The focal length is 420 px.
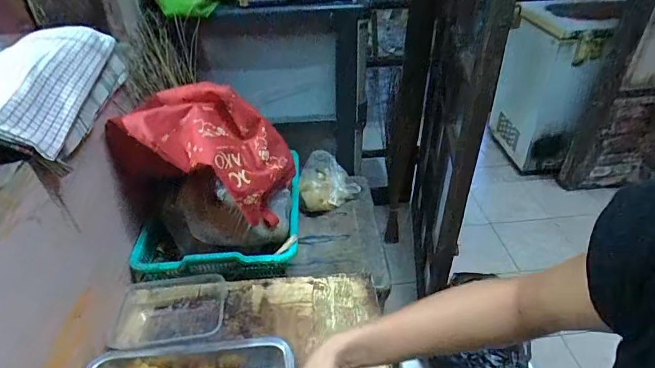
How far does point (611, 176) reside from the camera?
2015 millimetres

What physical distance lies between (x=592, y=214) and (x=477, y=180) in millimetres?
542

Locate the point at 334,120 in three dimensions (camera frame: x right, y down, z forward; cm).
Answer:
(1.6, -16.1, 104.7)

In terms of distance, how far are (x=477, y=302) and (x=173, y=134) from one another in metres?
0.508

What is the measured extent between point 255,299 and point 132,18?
591 millimetres

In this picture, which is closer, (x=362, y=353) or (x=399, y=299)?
(x=362, y=353)

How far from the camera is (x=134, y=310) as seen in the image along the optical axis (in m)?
0.698

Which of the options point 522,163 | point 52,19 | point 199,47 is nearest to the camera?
point 52,19

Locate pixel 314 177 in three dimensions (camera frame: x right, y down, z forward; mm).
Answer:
(-33, -16, 1028)

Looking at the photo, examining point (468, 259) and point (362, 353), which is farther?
point (468, 259)

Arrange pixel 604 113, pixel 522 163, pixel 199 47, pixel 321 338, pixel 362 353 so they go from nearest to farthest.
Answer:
pixel 362 353 < pixel 321 338 < pixel 199 47 < pixel 604 113 < pixel 522 163

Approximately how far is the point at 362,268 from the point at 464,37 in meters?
0.646

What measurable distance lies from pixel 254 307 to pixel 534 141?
214.4cm

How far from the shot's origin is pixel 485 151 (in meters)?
2.280

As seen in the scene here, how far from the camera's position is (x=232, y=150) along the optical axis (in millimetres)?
681

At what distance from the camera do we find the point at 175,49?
2.818 feet

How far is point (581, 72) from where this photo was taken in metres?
2.059

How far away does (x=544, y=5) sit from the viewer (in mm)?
1685

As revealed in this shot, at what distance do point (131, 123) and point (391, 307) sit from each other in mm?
1213

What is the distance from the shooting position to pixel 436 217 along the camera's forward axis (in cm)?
154.5

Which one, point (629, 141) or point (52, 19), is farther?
point (629, 141)

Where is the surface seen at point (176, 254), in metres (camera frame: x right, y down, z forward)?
(-0.296, 0.139, 0.817)

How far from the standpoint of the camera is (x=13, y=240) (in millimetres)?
475
